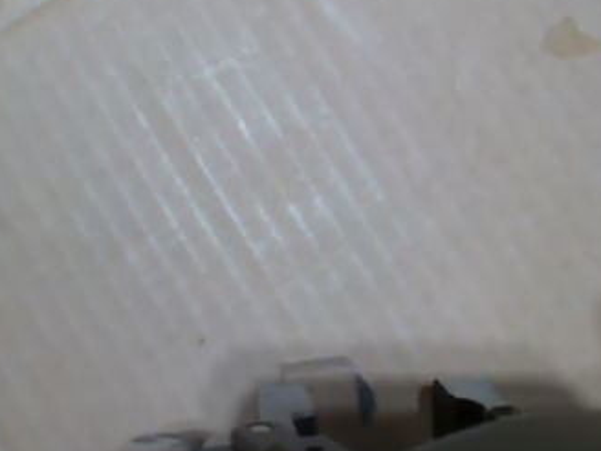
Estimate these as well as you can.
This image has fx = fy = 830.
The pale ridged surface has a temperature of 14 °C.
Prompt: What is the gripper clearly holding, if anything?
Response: Nothing that can be clearly seen

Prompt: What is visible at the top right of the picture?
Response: It is a small, irregular tan patch on the pale surface.

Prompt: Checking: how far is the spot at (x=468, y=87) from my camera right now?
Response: 25 centimetres

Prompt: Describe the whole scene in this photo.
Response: A pale beige surface with faint, shiny diagonal ridges fills most of the view. Parts of a gripper, in grey, white and black, show along the bottom edge and cast a soft shadow. There is a small tan patch in the upper right and a tiny dark speck in the lower left.

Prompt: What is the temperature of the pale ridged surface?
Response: The pale ridged surface is at 14 °C.

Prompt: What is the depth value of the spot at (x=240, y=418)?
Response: 24 centimetres

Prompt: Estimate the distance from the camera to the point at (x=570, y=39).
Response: 25 centimetres

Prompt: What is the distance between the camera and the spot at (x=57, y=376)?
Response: 23 centimetres

